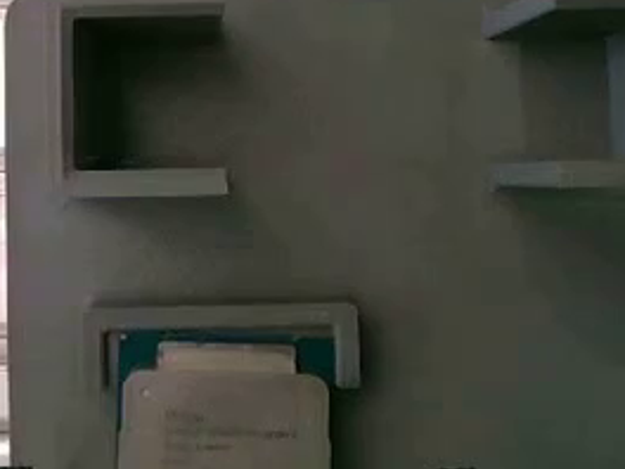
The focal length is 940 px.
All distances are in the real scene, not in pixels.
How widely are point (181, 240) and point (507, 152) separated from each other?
2.97 inches

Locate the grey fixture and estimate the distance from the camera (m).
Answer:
(462, 285), 0.218 m

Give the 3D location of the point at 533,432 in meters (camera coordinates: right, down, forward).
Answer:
(0.048, 0.043, 0.223)

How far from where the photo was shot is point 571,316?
222mm

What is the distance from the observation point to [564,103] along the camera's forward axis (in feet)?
0.717

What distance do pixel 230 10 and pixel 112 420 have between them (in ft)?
0.308

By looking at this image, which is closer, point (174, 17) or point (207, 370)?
point (174, 17)

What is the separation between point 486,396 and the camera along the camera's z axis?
0.724ft

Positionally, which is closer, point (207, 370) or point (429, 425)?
point (207, 370)

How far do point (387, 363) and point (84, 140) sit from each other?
0.280 ft

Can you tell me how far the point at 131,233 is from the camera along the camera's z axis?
0.678 feet

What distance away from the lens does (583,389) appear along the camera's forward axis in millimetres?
224

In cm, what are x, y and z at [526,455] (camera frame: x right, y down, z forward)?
(4.6, 4.8, 22.3)

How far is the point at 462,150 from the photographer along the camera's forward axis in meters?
0.216

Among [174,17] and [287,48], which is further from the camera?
[287,48]

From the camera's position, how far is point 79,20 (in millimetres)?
166

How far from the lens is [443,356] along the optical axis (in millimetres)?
219

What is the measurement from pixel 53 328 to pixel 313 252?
0.060 metres
